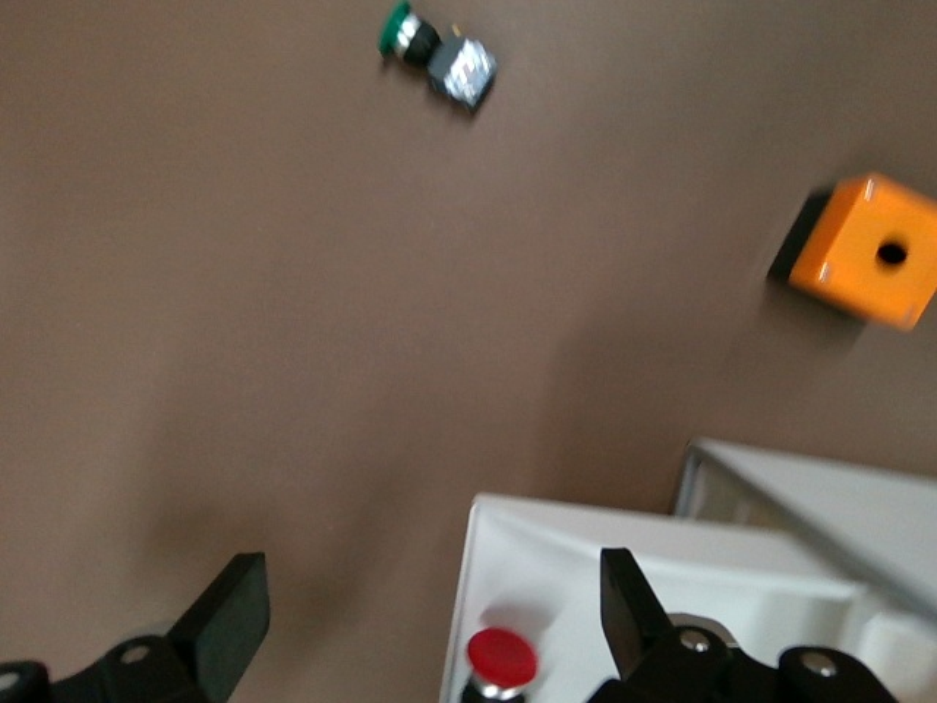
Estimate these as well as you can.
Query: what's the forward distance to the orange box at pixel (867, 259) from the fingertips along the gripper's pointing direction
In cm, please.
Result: About 21.5 centimeters.
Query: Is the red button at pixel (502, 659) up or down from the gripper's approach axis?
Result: It's down.
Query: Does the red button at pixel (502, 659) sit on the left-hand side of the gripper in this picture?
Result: no
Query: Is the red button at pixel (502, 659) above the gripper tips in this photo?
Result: No.
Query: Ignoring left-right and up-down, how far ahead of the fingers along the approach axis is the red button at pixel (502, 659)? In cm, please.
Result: 12.6 centimeters along the approach axis.
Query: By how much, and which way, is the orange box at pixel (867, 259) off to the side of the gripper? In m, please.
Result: From here, 0.272 meters right.
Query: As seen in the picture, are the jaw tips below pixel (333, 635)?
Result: No.
